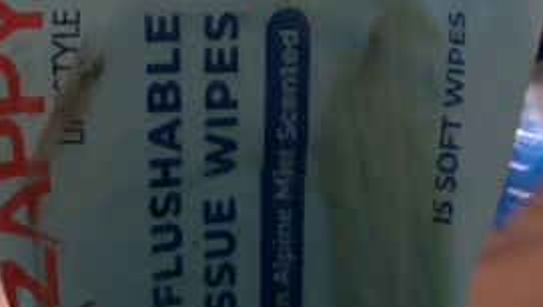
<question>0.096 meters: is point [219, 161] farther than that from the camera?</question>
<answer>no</answer>
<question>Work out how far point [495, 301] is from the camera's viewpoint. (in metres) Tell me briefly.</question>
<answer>Depth: 0.312 meters.</answer>
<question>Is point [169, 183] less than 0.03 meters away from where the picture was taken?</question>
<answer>no</answer>
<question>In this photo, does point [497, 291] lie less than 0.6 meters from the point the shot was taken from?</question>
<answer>yes</answer>
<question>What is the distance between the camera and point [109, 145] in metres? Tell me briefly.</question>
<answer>Approximately 0.071 meters.</answer>
